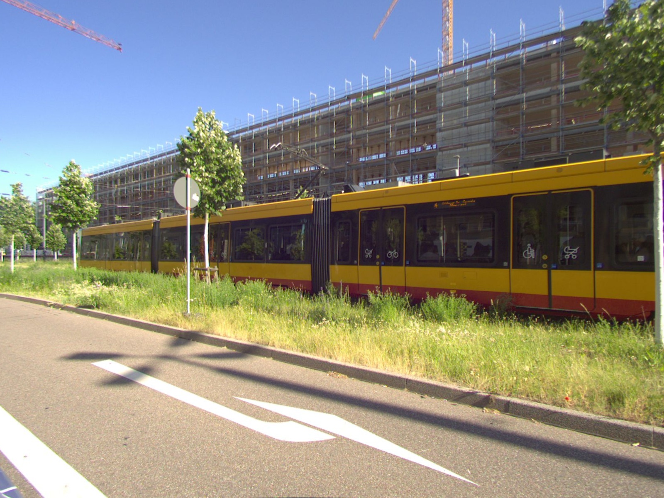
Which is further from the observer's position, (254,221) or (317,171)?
(317,171)

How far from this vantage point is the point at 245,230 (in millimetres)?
15407

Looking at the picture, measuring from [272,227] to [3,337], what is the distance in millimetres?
8600

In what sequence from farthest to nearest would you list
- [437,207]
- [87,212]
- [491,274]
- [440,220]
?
[87,212] > [440,220] > [437,207] > [491,274]

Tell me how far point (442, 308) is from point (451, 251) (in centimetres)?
177

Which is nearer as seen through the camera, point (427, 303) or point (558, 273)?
point (558, 273)

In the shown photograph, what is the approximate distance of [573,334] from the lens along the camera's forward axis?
8073 millimetres

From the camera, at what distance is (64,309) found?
9984 millimetres

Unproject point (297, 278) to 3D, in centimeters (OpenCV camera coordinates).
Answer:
(-114, 96, 1365)

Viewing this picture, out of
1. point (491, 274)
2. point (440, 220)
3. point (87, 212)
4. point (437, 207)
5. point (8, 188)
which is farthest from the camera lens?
point (8, 188)

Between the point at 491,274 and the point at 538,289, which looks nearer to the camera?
the point at 538,289

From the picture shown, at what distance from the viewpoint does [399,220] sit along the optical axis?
36.6ft

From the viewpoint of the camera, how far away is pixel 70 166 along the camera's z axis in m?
17.9

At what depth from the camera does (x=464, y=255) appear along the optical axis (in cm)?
992

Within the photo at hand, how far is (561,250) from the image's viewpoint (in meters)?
8.70

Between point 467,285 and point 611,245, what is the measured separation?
2.84m

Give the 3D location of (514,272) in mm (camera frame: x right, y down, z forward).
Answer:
(3924, 492, 9236)

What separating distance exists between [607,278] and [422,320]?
11.7 feet

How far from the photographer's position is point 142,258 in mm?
20945

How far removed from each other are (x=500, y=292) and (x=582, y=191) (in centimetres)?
254

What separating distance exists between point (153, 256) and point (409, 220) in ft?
47.7

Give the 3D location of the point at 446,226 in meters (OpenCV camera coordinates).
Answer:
(2.98, -0.57, 11.10)

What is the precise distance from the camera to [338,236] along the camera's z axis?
1243cm
